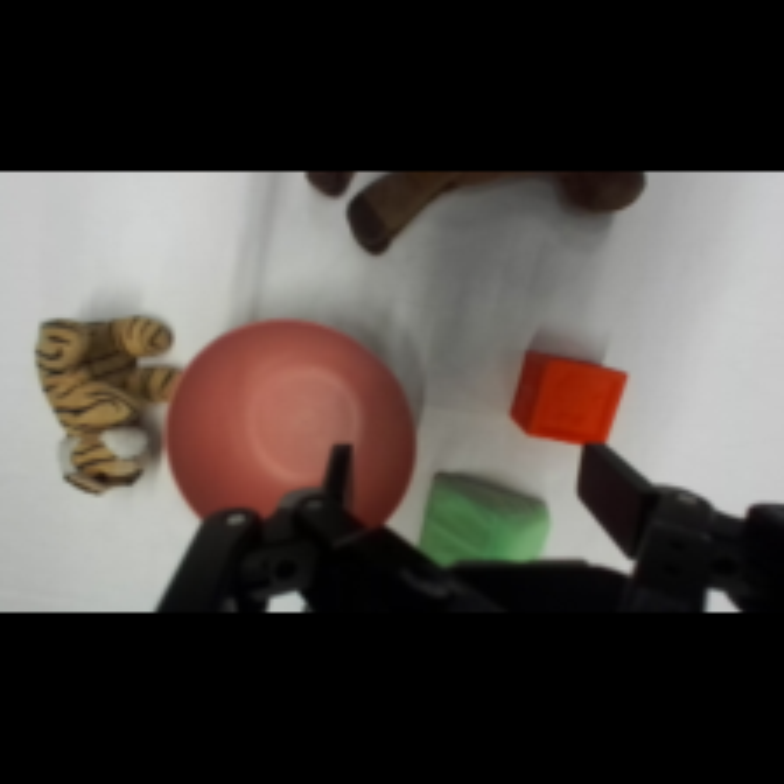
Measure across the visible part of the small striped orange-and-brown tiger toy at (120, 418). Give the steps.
Actual size ≈ 12.2 cm
Edge pixels: (96, 322), (135, 478)
Size in pixels = √((135 - 96)² + (478 - 322)²) = 161 px
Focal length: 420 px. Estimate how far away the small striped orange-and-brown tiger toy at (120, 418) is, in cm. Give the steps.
Depth = focal length · actual size / size in pixels = 420 · 12.2 / 161 = 31.8 cm
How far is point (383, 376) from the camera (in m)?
0.29
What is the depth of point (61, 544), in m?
0.39
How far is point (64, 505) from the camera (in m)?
0.38
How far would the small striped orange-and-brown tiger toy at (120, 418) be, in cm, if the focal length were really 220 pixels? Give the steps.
Depth = focal length · actual size / size in pixels = 220 · 12.2 / 161 = 16.7 cm
